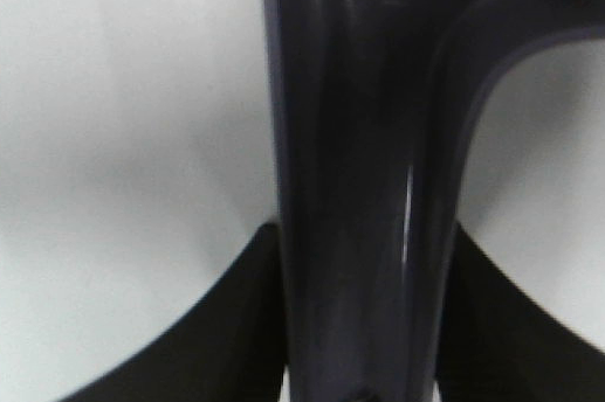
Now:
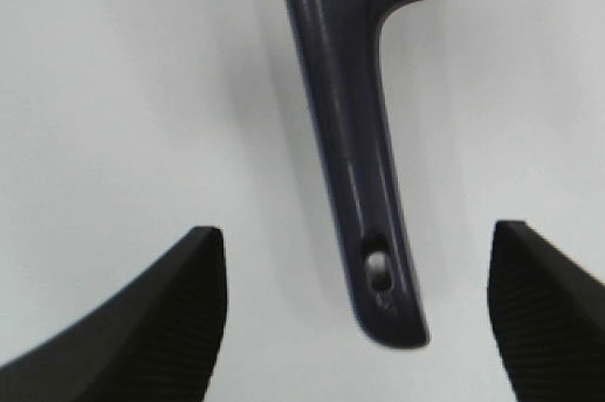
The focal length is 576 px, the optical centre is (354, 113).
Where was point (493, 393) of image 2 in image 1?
out of view
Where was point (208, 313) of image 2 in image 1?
on the gripper
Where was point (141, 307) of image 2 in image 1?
on the gripper
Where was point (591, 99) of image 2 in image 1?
out of view
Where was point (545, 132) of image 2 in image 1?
out of view
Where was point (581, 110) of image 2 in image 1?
out of view
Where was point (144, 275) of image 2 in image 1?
on the gripper
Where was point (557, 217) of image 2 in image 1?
out of view
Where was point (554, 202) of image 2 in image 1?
out of view
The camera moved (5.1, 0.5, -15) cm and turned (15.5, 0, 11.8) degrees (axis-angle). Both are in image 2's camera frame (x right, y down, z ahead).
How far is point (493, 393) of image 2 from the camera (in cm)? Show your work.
Same point in image 1: out of view, so can't triangulate
Depth ≈ 29.4 cm
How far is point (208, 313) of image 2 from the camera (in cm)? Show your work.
Same point in image 1: it moves with the camera, so can't triangulate
Depth ≈ 10.6 cm
